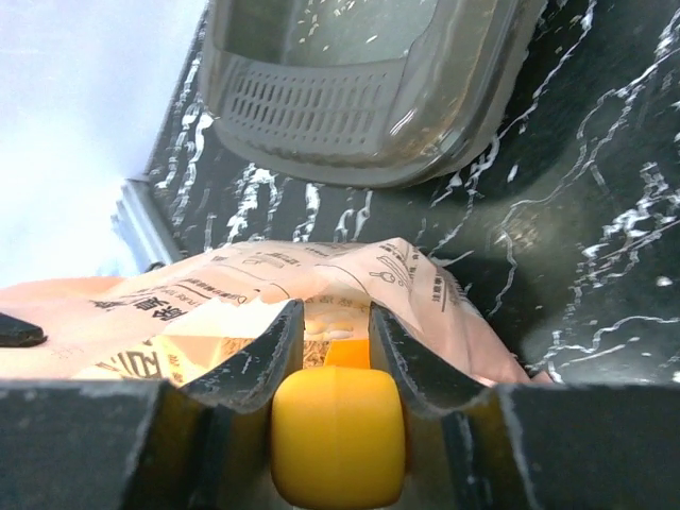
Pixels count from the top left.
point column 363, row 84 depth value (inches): 9.6
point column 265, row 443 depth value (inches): 2.7
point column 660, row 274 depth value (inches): 8.4
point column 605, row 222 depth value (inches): 9.1
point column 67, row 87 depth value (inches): 20.9
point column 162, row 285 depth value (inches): 7.4
